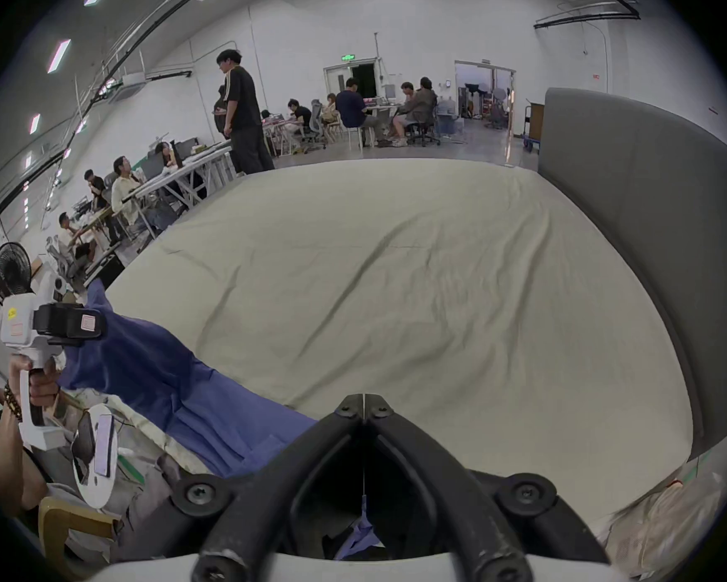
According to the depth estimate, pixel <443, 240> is 548 mm from the camera.
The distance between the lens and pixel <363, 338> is 375 mm.
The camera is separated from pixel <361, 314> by 412 mm.
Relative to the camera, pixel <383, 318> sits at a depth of 401 mm.
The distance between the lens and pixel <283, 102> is 5226 mm.
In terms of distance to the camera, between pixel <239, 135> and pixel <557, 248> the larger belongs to pixel <239, 135>.
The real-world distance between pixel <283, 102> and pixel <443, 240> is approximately 7571 mm.
